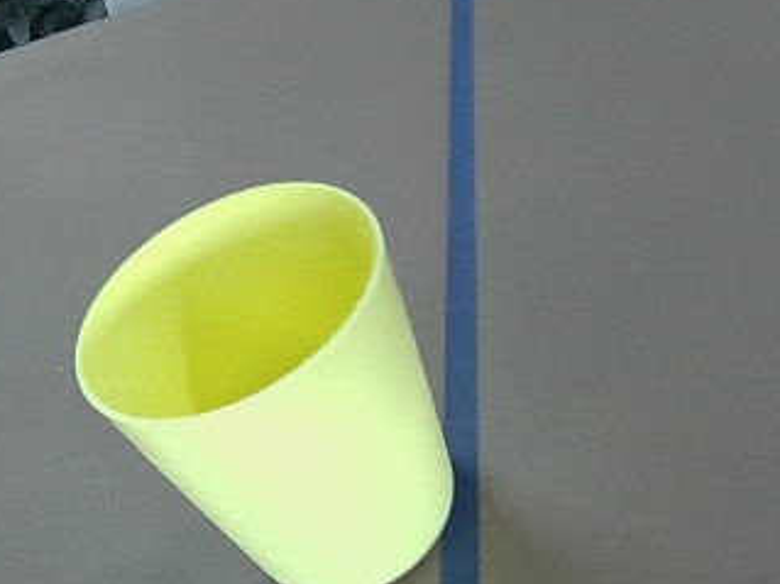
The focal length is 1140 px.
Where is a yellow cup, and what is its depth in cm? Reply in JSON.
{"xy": [248, 353], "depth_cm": 30.5}
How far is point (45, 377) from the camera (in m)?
0.413
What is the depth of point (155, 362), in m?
0.285
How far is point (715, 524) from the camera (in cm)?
26.6
